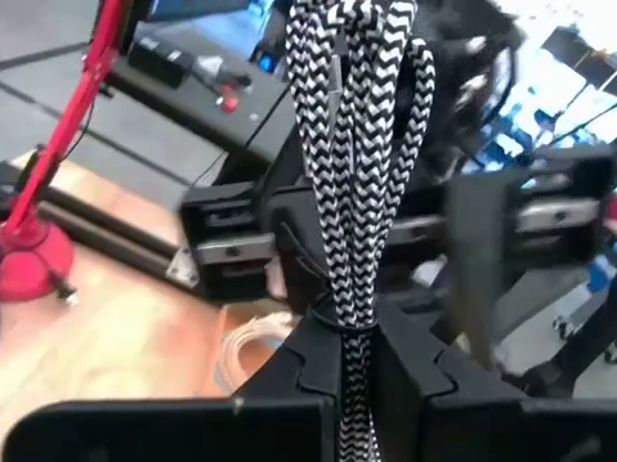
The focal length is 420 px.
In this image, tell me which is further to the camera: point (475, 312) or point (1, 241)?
point (1, 241)

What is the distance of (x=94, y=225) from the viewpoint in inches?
26.23

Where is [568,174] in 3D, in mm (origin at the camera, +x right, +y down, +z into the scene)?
(116, -25, 185)

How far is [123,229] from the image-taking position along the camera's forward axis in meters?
0.693

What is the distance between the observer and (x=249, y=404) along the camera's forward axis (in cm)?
3.6

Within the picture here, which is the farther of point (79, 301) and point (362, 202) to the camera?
point (79, 301)

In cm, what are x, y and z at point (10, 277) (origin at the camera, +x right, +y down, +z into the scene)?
(-36.4, 5.7, 50.4)

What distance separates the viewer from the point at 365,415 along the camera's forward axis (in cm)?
9.0

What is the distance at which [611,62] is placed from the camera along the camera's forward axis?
3446 mm

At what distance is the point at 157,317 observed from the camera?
607 millimetres

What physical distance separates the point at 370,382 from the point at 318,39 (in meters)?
0.068

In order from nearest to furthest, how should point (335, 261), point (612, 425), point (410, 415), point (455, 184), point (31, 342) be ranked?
1. point (612, 425)
2. point (410, 415)
3. point (335, 261)
4. point (455, 184)
5. point (31, 342)

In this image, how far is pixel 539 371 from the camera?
0.792 meters

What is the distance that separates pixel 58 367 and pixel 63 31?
3.808 metres

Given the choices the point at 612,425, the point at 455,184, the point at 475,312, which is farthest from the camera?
the point at 455,184

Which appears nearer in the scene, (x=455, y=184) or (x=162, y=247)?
(x=455, y=184)

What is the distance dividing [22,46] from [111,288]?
3096 millimetres

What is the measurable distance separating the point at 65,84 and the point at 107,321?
9.354 feet

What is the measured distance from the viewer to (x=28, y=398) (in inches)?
17.32

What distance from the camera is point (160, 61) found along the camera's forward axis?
89.9 cm

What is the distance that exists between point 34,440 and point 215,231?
0.156 metres

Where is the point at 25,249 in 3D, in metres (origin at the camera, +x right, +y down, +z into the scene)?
(-0.363, 0.023, 0.530)

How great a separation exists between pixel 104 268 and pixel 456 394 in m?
0.657
